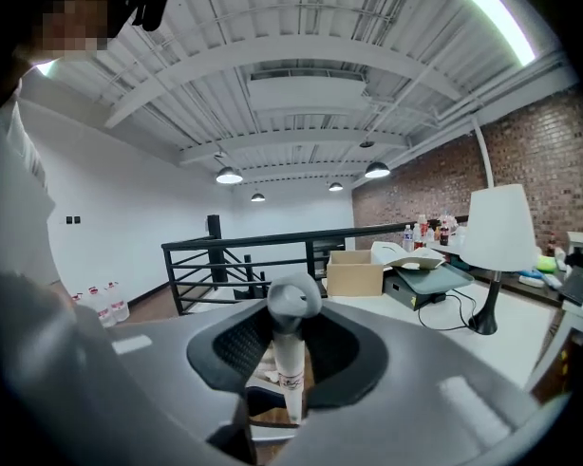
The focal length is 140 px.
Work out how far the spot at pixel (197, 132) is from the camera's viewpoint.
The camera depth at the spot at pixel (197, 132) is 2.16 metres.

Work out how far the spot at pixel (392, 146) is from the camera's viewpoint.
The camera depth at the spot at pixel (392, 146) is 2.67 metres.

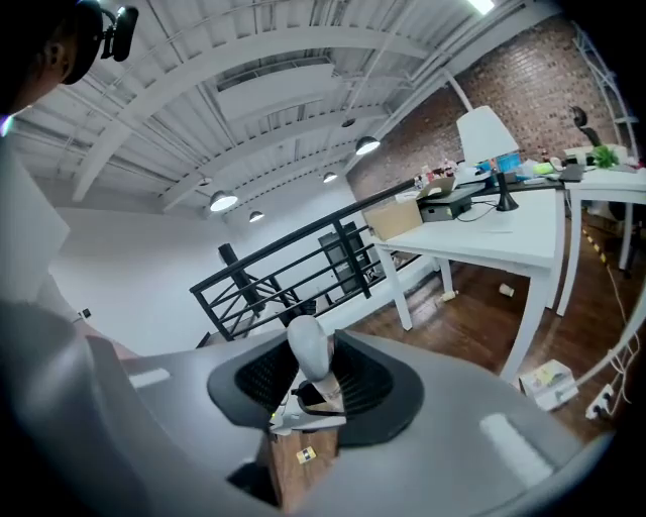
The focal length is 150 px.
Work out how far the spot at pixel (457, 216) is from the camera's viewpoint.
The camera depth at the spot at pixel (457, 216) is 0.51 metres.

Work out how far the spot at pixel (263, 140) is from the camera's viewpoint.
The camera depth at the spot at pixel (263, 140) is 2.38 metres.

